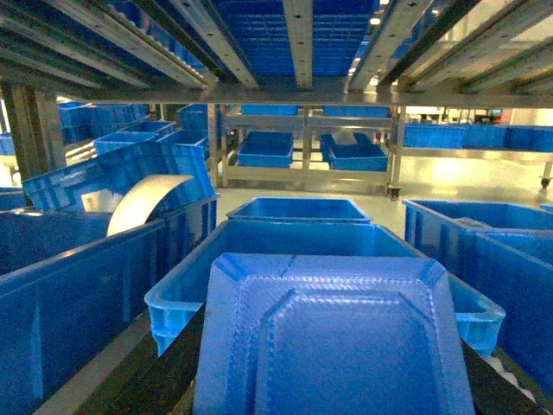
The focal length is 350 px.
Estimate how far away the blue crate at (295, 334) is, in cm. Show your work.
True size ~ 4.6 cm
Edge pixels: (203, 334), (456, 334)
Size in pixels = 456 - 203 = 253 px
Distance = focal length * true size / size in pixels = 350 * 4.6 / 253 = 6.4 cm
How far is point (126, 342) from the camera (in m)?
0.505
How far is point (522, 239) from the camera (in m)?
0.647
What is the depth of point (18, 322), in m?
0.356
